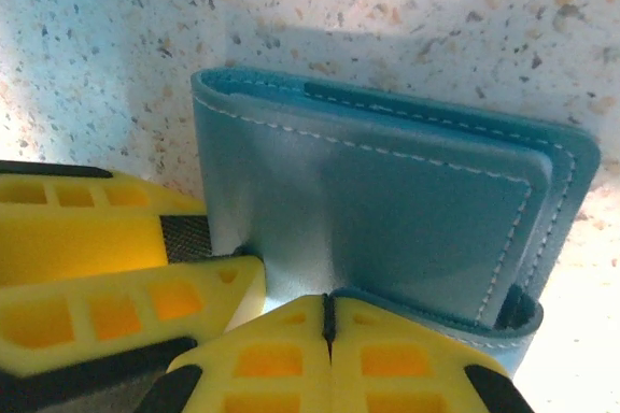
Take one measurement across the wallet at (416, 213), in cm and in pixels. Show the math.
True size ≈ 7.9 cm
Opposite edges: (199, 151), (557, 254)
Size in the image = √((557 - 199)² + (254 - 151)²) = 373 px
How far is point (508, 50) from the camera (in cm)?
7.5
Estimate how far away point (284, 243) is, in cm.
9.5
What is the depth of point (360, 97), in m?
0.086
